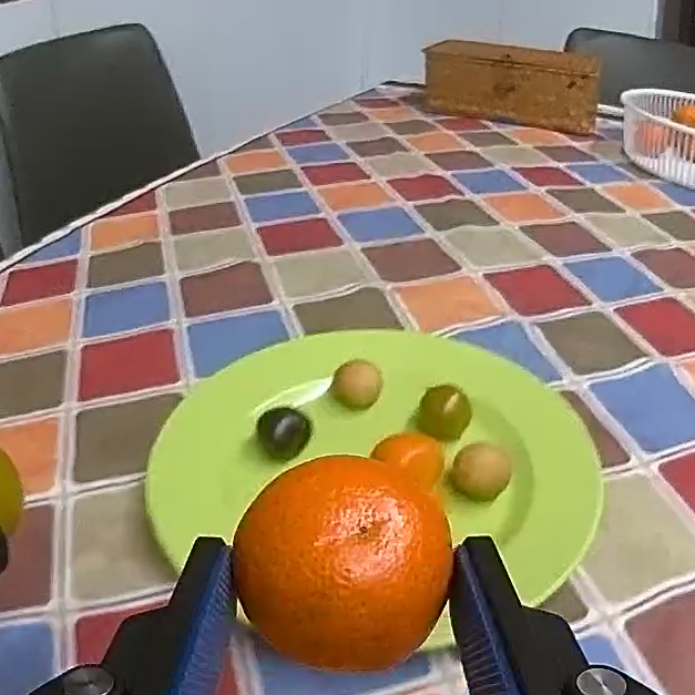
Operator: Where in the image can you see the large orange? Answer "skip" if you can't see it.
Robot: (345, 561)
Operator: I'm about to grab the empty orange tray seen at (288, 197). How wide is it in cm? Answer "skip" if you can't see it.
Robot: skip
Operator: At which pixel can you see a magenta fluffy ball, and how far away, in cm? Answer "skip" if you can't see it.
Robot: skip
